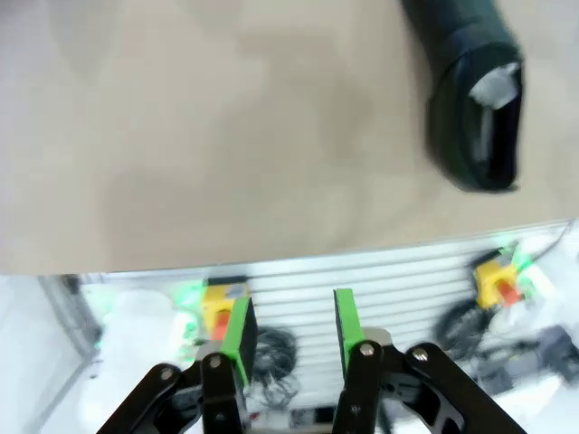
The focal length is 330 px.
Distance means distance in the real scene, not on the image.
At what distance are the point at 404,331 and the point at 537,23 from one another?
591 mm

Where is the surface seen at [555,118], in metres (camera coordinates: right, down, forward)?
(0.324, -0.127, 0.296)

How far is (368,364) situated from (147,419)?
6.9cm

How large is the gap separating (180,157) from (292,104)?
0.117 meters

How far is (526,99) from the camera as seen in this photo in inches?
11.23

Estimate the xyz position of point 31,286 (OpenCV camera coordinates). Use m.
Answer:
(-0.466, 0.115, 0.449)

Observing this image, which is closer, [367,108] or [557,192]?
[367,108]

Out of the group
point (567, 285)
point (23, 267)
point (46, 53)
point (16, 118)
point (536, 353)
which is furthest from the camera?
point (536, 353)

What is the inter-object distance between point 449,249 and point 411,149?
30.5 centimetres

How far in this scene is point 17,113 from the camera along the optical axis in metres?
0.255

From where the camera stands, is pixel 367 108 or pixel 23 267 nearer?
pixel 367 108

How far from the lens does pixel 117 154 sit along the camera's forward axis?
11.44 inches

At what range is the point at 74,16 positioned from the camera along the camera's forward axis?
221mm

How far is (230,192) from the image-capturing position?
0.319m

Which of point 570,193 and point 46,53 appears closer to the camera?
point 46,53

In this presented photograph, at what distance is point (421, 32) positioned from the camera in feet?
0.748

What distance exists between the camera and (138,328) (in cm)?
46.9

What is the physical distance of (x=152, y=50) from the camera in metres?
0.250

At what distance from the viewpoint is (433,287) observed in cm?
57.8

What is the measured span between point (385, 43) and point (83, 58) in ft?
0.938

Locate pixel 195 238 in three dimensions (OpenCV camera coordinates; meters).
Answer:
(-0.101, 0.017, 0.338)

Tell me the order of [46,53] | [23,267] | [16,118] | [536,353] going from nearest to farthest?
[46,53], [16,118], [23,267], [536,353]

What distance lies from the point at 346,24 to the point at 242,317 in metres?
0.256
